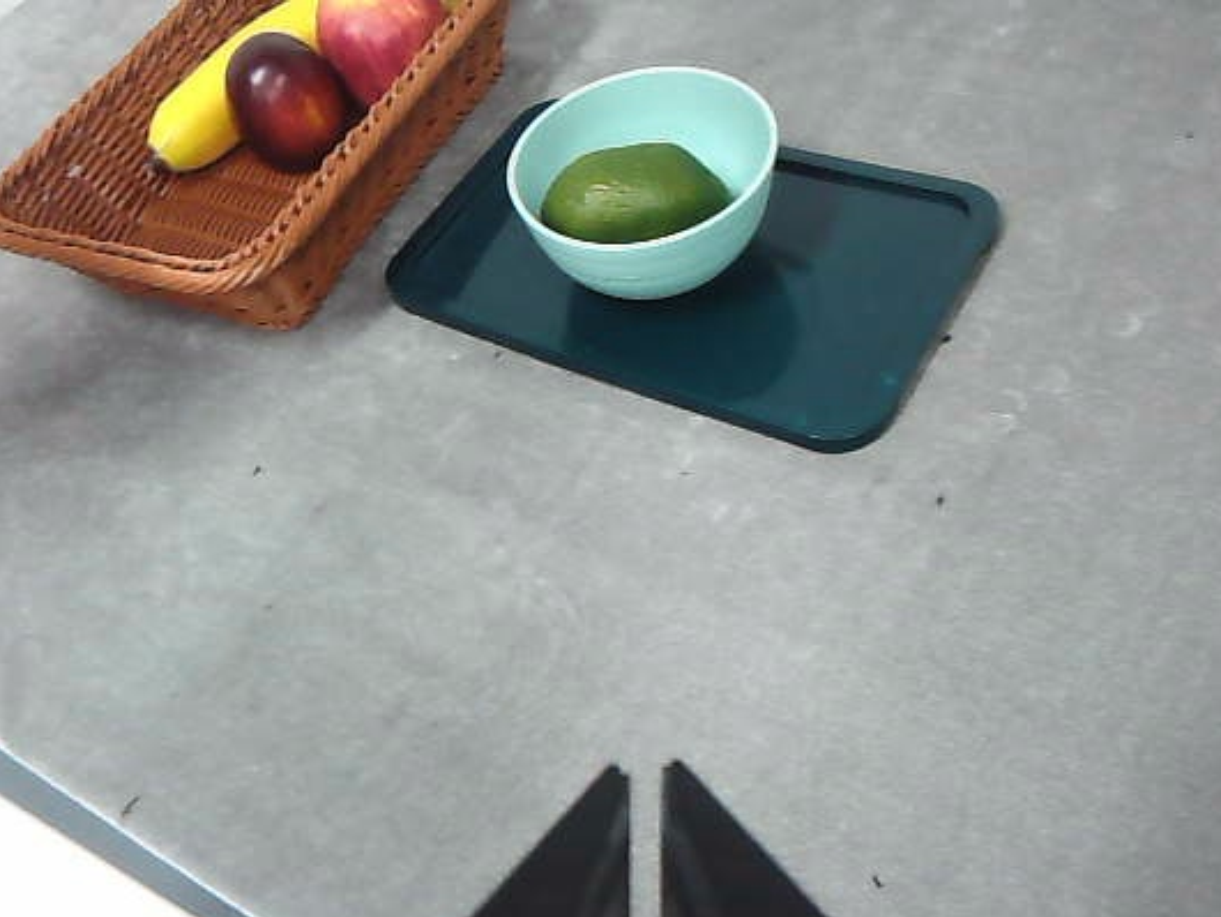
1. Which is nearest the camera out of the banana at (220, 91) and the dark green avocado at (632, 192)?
dark green avocado
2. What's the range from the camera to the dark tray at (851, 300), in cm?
46.6
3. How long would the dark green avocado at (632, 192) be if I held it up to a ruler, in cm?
8.1
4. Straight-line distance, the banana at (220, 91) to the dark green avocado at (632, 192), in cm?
26.5
